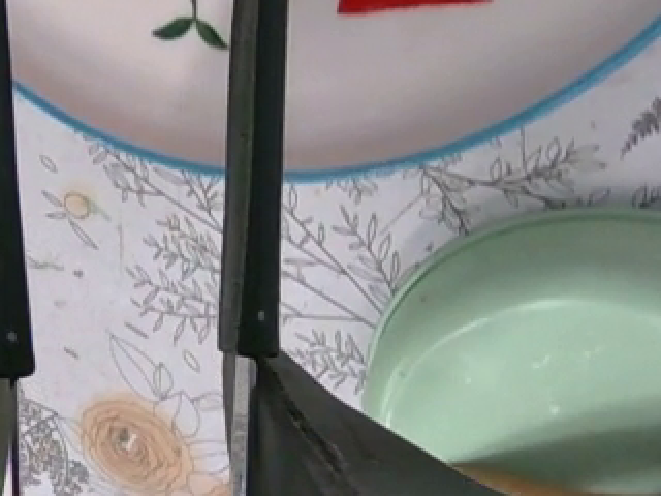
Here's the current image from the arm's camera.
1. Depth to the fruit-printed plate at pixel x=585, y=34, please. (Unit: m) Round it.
Roughly 0.18 m from the viewpoint.
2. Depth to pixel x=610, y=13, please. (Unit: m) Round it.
Roughly 0.18 m from the viewpoint.
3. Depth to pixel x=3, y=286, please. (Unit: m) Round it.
Roughly 0.12 m from the viewpoint.
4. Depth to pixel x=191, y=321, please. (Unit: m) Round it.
Roughly 0.26 m from the viewpoint.
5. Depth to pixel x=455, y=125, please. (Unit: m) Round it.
Roughly 0.19 m from the viewpoint.
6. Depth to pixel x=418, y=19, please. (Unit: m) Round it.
Roughly 0.19 m from the viewpoint.
